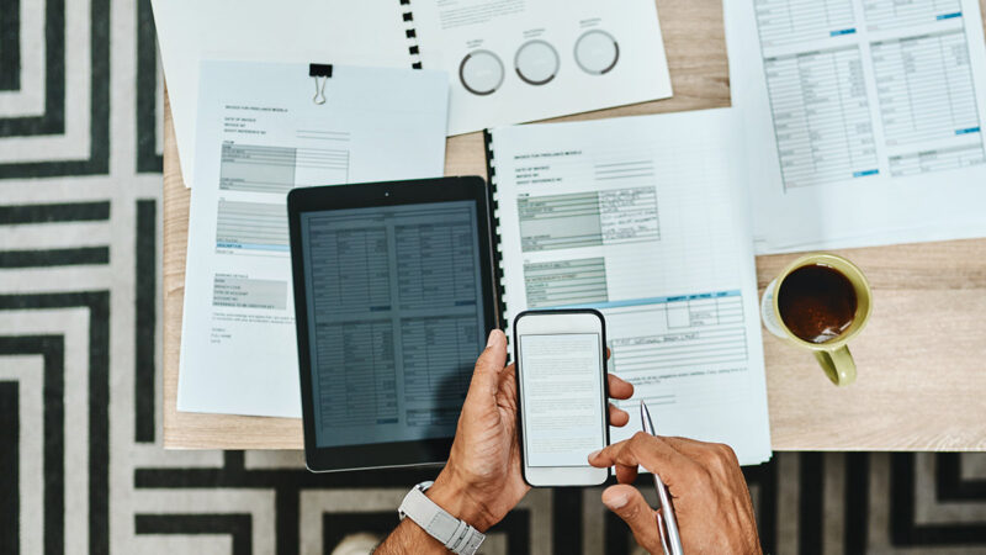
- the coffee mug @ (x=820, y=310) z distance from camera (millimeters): 686
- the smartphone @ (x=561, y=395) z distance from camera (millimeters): 689
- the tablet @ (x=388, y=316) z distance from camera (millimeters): 694
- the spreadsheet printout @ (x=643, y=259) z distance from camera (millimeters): 722
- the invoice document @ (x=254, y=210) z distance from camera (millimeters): 719
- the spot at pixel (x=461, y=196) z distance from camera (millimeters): 695
